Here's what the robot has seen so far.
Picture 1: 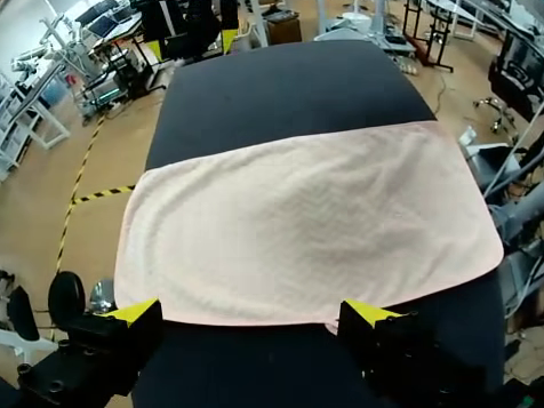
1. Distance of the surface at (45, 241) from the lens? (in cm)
Approximately 131.1 cm
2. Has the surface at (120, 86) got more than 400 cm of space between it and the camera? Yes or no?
No
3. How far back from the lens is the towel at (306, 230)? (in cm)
Approximately 37.3 cm
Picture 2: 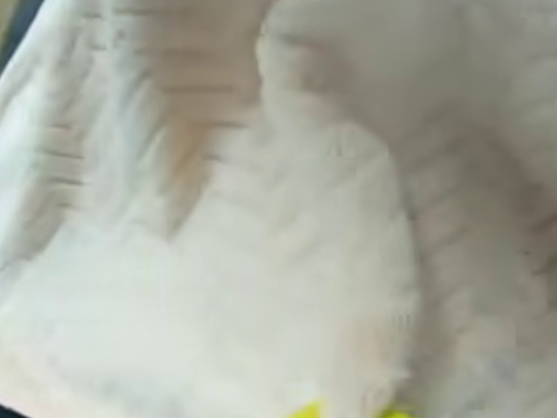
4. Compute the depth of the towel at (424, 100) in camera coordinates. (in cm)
Approximately 13.8 cm
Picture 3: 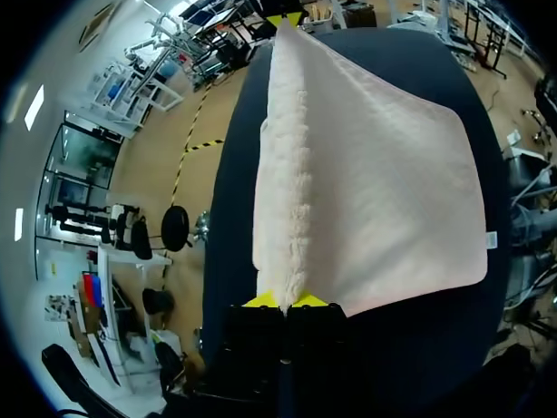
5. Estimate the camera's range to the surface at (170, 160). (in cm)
Approximately 189.7 cm
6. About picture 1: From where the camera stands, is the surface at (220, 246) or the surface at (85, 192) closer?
The surface at (220, 246)
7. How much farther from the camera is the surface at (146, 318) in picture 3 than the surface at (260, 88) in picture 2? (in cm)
123.9 cm
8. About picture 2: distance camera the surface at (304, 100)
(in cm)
Approximately 14.8 cm
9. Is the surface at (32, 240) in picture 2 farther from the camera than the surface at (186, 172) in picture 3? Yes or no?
No
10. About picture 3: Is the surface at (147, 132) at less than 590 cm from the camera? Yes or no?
Yes
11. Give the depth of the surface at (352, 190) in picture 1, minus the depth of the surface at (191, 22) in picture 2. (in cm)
22.5 cm
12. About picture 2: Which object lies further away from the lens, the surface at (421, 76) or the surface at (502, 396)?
The surface at (421, 76)
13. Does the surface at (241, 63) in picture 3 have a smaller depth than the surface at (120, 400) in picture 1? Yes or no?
No
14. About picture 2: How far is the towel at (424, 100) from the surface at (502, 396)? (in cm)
Approximately 10.7 cm
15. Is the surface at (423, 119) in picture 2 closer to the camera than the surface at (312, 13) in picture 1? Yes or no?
Yes
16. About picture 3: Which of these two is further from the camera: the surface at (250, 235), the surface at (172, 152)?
The surface at (172, 152)
